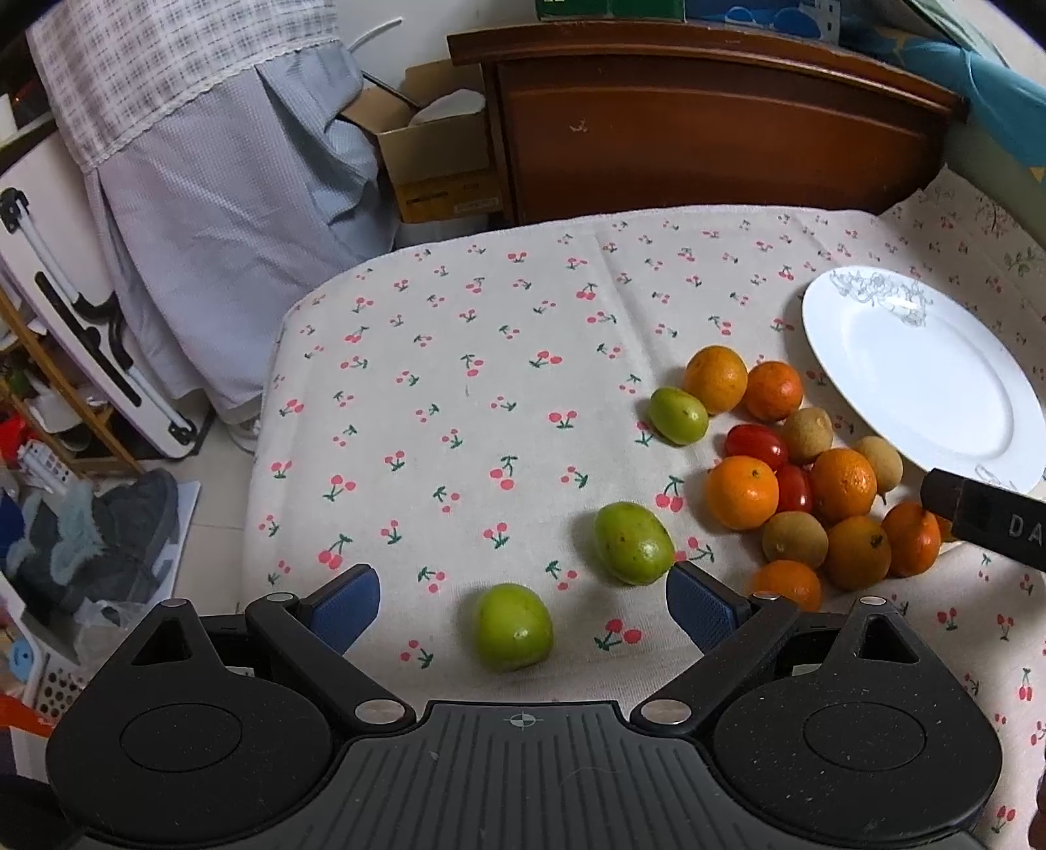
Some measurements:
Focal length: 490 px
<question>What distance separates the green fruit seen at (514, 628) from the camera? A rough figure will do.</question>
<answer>around 16 centimeters</answer>
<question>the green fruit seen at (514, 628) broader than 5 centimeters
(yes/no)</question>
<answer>no</answer>
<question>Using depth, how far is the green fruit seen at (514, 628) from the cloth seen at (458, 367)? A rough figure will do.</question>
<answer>around 16 centimeters</answer>
